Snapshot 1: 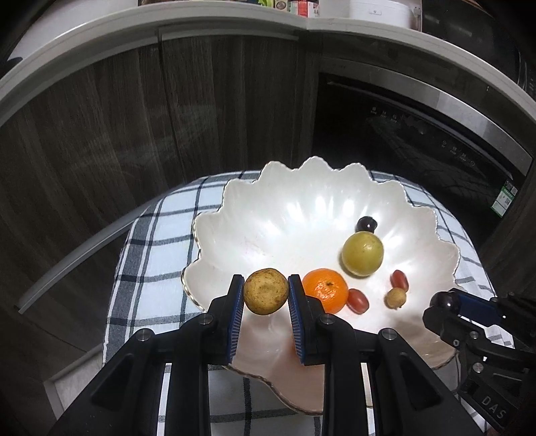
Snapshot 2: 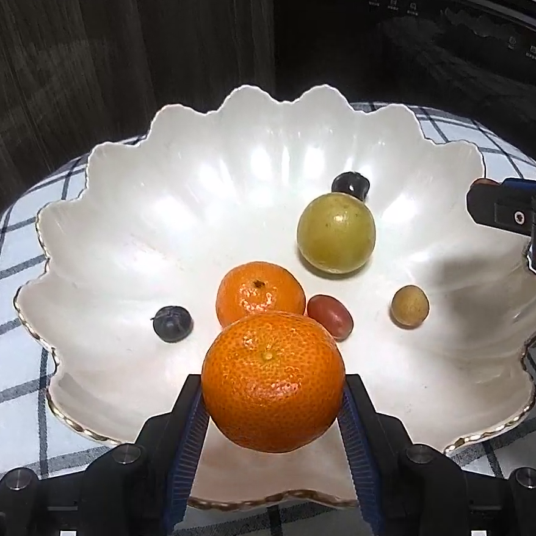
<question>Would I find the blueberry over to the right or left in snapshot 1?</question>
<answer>Right.</answer>
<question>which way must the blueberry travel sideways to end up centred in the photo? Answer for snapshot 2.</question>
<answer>Right.</answer>
